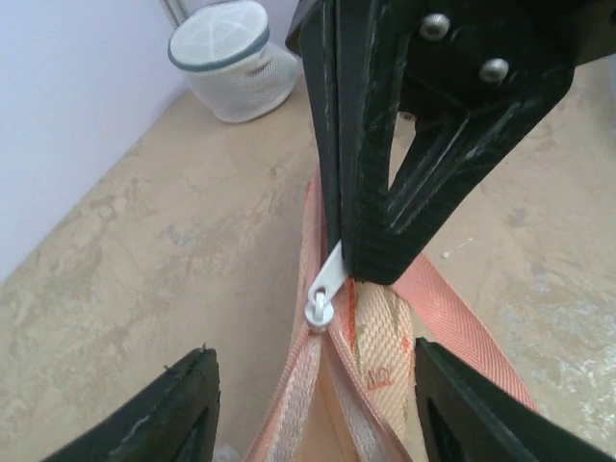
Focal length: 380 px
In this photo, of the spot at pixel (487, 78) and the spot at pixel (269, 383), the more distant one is the spot at pixel (269, 383).
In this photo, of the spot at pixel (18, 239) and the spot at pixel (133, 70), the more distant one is the spot at pixel (133, 70).
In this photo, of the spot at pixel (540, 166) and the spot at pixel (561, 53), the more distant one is the spot at pixel (540, 166).
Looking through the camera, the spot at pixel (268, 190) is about 18.4 inches away.
